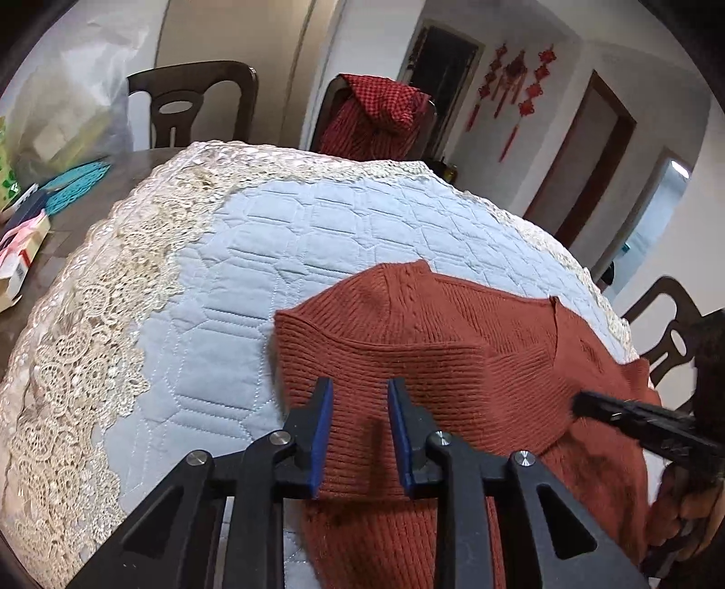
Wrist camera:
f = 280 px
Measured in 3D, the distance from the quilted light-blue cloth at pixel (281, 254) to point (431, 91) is 370.0 cm.
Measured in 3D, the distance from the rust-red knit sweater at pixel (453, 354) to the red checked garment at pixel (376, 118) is 83.0 cm.
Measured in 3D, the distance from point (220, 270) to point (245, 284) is 2.5 cm.
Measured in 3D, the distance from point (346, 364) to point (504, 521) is 10.8 cm.
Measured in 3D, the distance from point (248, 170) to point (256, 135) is 62.7 cm.
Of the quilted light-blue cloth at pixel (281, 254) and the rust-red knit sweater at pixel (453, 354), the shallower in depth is the rust-red knit sweater.
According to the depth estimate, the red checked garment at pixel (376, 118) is 71.1 cm from the camera.
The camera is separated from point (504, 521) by 5.5 cm.
